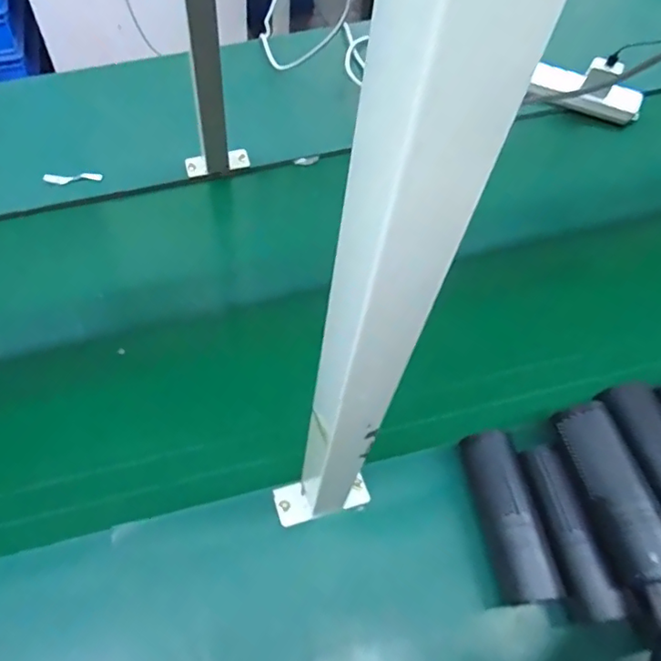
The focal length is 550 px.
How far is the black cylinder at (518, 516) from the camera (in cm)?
54.8
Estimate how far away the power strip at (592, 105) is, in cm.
90.3
